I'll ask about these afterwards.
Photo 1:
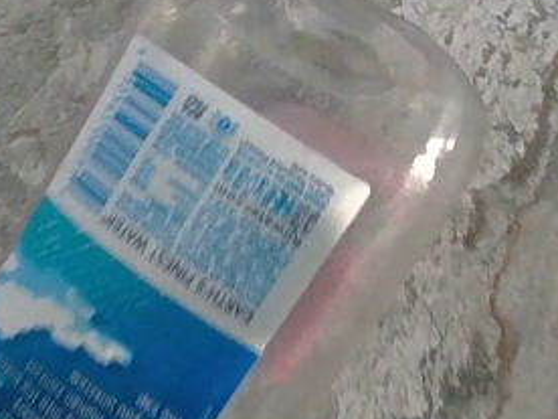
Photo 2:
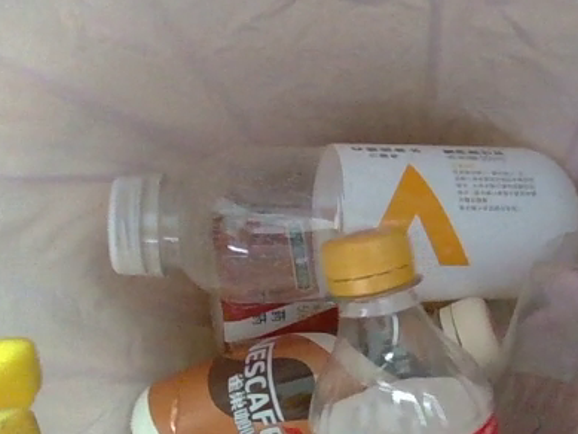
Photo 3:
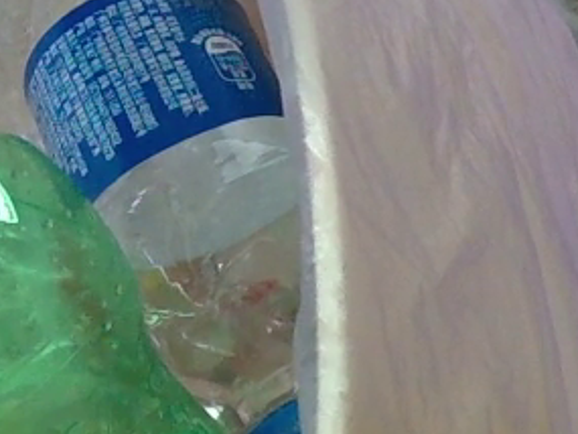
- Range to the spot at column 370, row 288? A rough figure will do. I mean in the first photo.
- 6 in
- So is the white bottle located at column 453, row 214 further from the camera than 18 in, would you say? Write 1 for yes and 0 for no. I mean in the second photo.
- 0
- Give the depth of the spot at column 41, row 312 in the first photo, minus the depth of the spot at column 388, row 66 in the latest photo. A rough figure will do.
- 2 in
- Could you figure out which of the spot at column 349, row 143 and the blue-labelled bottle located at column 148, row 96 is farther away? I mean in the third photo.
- The blue-labelled bottle located at column 148, row 96
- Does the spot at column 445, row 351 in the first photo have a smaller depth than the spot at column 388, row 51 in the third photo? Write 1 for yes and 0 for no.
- 0
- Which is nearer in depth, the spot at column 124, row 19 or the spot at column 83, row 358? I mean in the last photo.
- The spot at column 83, row 358
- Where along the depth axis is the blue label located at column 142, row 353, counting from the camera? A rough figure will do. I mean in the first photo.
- 5 in
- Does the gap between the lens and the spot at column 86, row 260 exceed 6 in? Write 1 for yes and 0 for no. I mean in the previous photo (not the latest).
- 1
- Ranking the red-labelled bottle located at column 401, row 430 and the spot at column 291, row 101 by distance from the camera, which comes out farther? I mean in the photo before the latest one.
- The spot at column 291, row 101
